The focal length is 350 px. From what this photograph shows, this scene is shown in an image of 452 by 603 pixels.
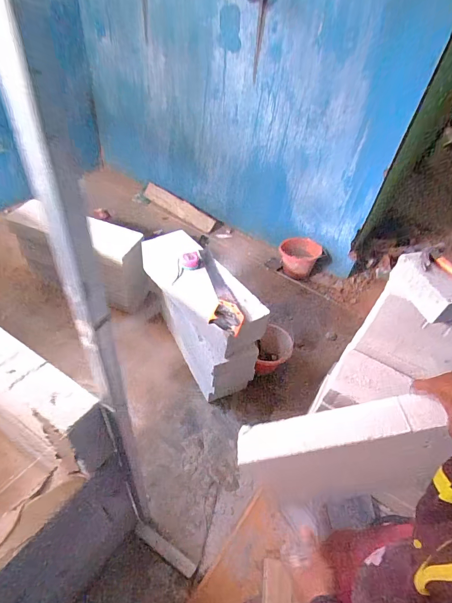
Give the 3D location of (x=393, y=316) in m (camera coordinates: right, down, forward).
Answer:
(0.508, 0.056, 1.065)

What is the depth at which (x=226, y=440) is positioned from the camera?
144.9 centimetres

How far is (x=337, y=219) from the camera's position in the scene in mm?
2133

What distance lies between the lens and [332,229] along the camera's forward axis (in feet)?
7.016

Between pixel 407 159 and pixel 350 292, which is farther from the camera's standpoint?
pixel 350 292

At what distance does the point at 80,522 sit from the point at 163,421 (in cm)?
54.4

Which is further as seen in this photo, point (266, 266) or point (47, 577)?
point (266, 266)

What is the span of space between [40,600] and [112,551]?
0.217m

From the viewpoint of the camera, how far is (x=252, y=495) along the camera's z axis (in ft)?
4.116

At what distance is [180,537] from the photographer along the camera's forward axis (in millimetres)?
1064

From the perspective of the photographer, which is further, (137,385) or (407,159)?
(407,159)

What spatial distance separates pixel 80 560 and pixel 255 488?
0.662 m

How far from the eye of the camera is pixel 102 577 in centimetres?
92.5

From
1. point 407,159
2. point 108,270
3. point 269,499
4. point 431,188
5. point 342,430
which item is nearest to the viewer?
point 342,430

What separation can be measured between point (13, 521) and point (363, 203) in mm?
2130

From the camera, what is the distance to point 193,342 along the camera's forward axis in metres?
1.374

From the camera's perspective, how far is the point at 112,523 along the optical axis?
1.033 meters

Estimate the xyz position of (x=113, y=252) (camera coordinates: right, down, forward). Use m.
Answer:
(-0.474, -0.193, 1.519)

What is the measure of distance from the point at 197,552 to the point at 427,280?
3.568 feet

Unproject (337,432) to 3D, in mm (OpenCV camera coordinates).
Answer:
(193, 228, 570)

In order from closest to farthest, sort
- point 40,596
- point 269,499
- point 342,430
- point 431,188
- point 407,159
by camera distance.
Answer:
point 342,430, point 40,596, point 269,499, point 407,159, point 431,188

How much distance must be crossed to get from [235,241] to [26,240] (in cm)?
122.4

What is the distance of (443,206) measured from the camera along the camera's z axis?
234.4cm
